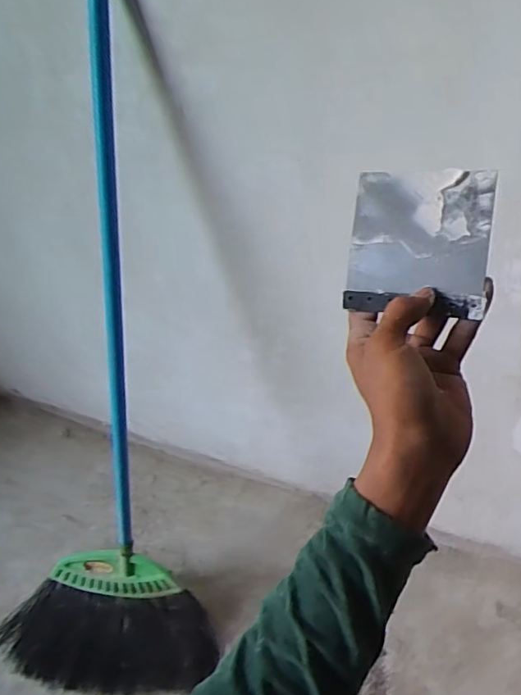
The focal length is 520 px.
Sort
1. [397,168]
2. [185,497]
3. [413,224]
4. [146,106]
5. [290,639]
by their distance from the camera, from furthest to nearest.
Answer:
[185,497] > [146,106] > [397,168] > [413,224] > [290,639]

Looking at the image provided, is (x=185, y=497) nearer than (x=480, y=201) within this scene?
No

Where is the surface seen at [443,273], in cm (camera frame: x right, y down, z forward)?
(12.8, -5.2, 36.0)

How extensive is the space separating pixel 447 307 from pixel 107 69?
0.435 m

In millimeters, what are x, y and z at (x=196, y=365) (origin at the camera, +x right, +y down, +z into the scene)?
(-115, 34, 966)

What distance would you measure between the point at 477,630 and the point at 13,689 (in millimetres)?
674

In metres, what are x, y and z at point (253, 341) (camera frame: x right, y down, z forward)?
(-0.008, -0.009, 0.756)

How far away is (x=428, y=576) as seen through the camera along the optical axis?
32.43 inches

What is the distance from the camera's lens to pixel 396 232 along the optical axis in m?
0.375

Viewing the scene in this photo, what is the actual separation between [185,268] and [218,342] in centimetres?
21.1

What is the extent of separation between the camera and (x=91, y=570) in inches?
31.88

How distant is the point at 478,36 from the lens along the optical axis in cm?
41.8

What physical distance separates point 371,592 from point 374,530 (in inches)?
1.49

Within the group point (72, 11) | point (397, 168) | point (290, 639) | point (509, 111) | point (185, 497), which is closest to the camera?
point (290, 639)

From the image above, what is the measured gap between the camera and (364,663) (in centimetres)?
33.7

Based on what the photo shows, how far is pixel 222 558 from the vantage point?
865 millimetres

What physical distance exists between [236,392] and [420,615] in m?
0.532

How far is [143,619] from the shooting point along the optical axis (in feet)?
2.584

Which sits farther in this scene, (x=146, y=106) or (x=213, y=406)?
(x=213, y=406)

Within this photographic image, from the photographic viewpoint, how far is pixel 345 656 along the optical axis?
320 mm

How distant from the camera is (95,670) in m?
0.762

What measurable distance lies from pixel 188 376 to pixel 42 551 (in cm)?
39.6

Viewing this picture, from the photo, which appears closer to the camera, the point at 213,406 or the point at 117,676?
the point at 117,676
